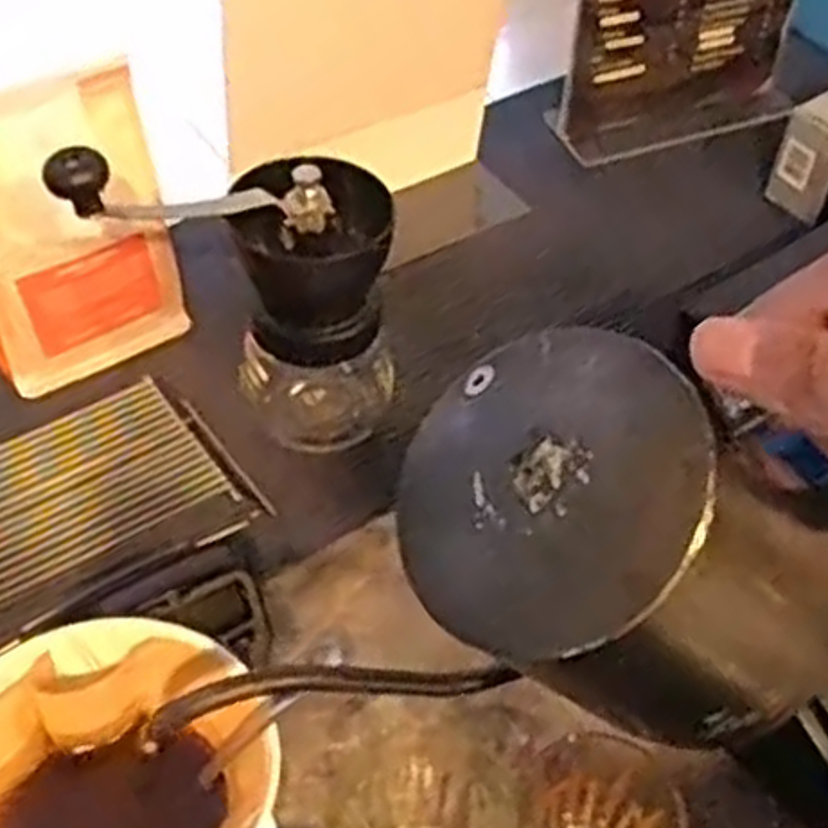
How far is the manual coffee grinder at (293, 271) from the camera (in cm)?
64.0
